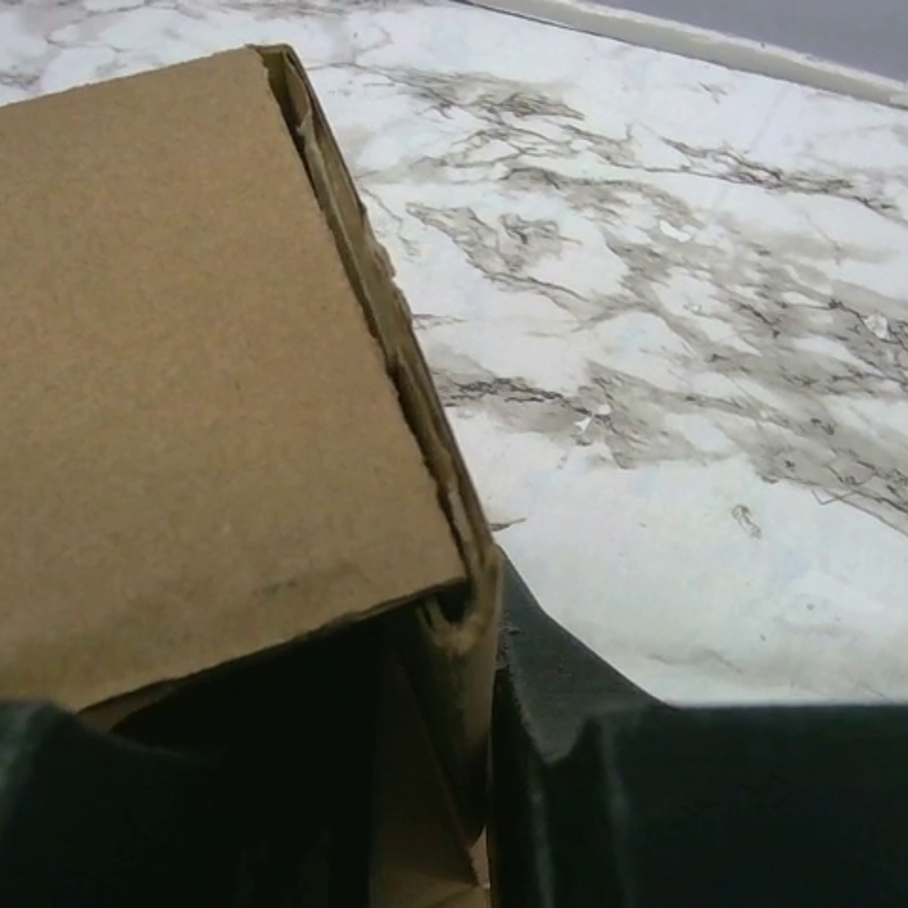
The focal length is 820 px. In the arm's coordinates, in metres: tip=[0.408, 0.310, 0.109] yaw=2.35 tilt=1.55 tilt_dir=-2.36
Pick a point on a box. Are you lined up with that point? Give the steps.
Box: pixel (57, 462)
Where the gripper would land, going straight down: (458, 739)
Gap right in the image ≈ -0.035 m
Gap up in the image ≈ -0.024 m, after correcting for the viewing angle (in raw pixels, the point is above the landing spot)
Image right, in the arm's axes = (cos(yaw), sin(yaw)) = (cos(2.35), sin(2.35)) = (-0.703, 0.711)
Image up, in the arm's axes = (-sin(yaw), cos(yaw)) = (-0.711, -0.703)
Move = gap right × image right + gap up × image up = -0.035 × (-0.703, 0.711) + (-0.024) × (-0.711, -0.703) = (0.042, -0.008) m
New position = tip + move = (0.408, 0.310) + (0.042, -0.008) = (0.450, 0.302) m
Distance to move = √(0.042² + (-0.008)²) = 0.043 m
Lined up (within 0.02 m)? 0.043 ≥ 0.02, so no
